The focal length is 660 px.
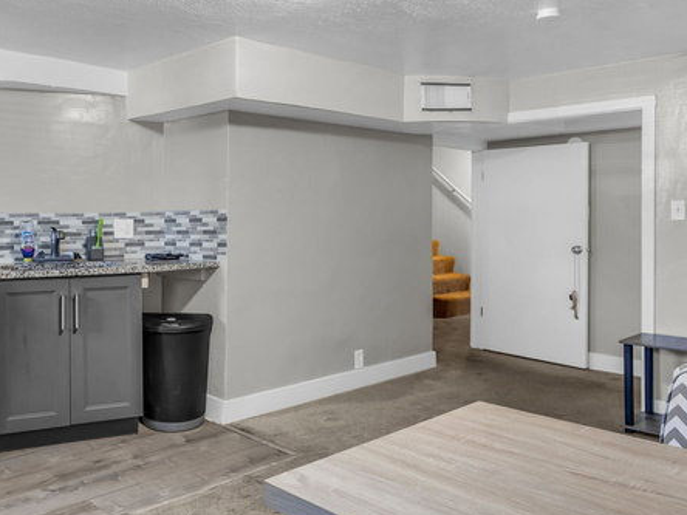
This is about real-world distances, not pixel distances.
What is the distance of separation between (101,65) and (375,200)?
2292 mm

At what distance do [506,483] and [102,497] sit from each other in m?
2.17

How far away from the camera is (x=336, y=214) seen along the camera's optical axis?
16.0ft

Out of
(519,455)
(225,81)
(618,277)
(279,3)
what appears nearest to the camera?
(519,455)

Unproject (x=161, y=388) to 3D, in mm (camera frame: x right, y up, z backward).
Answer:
(-1110, -786, -3853)

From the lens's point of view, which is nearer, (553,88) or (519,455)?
(519,455)

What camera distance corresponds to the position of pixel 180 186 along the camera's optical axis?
4.42 meters

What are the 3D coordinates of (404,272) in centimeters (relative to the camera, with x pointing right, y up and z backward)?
(44, -11, -551)

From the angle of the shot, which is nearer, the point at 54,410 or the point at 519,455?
the point at 519,455

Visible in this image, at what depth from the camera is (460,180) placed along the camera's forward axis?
8.84 meters

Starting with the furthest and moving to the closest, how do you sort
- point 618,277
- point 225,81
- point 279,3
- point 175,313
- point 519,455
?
point 618,277 → point 175,313 → point 225,81 → point 279,3 → point 519,455

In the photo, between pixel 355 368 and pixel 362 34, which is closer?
pixel 362 34

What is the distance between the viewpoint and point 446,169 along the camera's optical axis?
29.1 ft

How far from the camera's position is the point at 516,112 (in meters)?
5.08

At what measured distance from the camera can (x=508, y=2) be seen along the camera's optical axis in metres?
3.21

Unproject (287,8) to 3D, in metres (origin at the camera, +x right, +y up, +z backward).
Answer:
(-0.29, 1.21, -3.11)

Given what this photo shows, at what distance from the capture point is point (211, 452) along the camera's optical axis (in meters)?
3.57

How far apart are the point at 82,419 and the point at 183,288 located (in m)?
1.16

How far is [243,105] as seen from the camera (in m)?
3.90

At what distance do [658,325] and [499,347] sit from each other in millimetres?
1887

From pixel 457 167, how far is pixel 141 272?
5.90m

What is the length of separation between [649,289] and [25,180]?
4.06 metres

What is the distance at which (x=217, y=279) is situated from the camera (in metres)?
4.16
